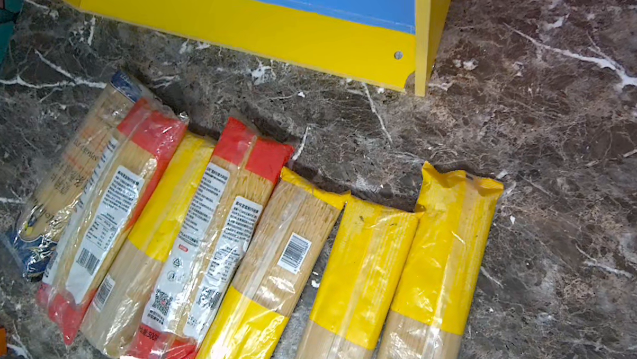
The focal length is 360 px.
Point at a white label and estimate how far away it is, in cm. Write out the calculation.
Position in the image: (122, 193)
Edges: (70, 293), (133, 173)
Size in pixels = √((133 - 70)² + (293 - 173)²) = 136 px
Physical size ≈ 15.9 cm
Depth = focal length × physical size / size in pixels = 360 × 15.9 / 136 = 42.1 cm
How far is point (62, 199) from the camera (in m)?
0.446
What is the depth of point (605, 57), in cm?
40.8
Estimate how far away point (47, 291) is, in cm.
43.9
